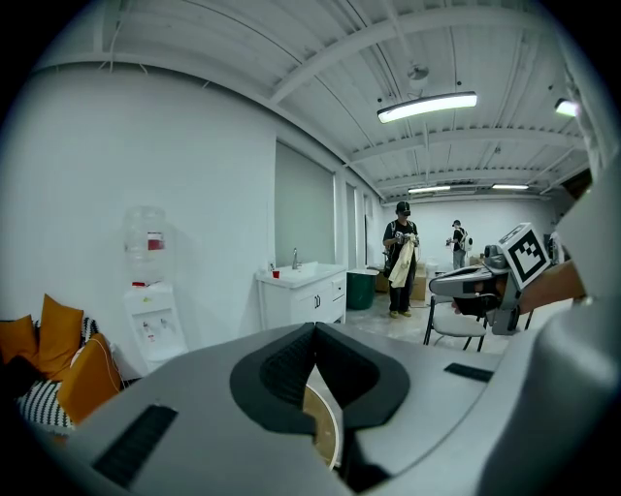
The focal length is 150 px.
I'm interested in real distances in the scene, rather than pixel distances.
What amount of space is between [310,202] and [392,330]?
81.71 inches

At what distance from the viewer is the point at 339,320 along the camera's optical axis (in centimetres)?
190.0

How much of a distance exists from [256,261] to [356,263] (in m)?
2.740

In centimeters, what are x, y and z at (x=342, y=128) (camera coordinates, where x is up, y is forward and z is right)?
(190.3, 188.4, 46.0)

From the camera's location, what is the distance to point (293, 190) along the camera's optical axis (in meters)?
1.874

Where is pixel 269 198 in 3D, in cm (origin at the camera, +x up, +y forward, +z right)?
(55.8, 149.6, -46.6)

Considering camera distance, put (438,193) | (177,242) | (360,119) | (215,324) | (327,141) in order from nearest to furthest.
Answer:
1. (177,242)
2. (215,324)
3. (360,119)
4. (327,141)
5. (438,193)

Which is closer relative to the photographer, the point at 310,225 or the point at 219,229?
the point at 219,229

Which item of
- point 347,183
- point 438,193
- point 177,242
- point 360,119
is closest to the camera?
point 177,242

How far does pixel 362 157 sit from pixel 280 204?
193.9cm

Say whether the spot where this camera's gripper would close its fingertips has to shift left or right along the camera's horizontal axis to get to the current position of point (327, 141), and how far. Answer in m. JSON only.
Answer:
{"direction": "right", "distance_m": 0.227}

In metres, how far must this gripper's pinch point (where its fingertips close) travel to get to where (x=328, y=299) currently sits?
1.502

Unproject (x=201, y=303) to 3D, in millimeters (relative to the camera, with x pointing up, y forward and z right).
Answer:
(-438, 980, -898)

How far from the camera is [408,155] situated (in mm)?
2385

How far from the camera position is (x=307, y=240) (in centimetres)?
209.1

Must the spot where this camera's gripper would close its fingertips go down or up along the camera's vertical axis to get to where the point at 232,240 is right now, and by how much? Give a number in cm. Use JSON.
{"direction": "up", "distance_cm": 13.3}

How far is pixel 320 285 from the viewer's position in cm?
140.6

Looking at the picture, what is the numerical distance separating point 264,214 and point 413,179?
3859mm

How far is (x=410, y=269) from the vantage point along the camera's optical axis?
186.7cm

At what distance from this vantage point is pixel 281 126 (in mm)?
1577

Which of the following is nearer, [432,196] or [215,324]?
[215,324]

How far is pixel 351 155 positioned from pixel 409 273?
7.889ft

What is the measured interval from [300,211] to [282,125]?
1.222m

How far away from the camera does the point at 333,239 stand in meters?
2.670

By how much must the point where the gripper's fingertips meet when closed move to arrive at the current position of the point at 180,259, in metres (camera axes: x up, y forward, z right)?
(-0.018, 0.771, -0.993)

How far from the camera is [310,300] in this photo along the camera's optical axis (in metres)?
1.295

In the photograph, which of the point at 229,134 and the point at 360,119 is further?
the point at 360,119
